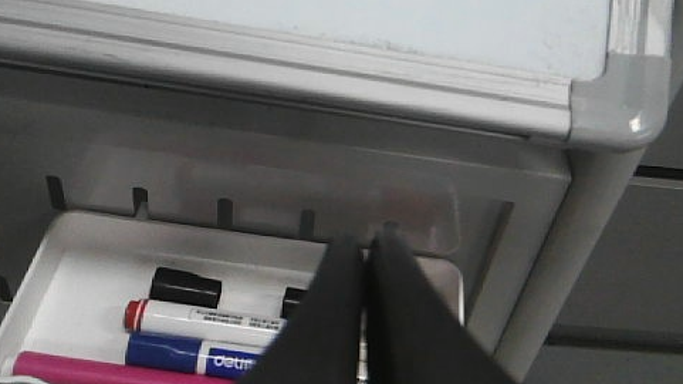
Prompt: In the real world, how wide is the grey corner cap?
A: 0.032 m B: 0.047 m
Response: A

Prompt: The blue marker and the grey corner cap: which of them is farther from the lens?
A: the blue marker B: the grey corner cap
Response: A

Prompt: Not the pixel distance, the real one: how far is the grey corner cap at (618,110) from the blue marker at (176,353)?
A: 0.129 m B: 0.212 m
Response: B

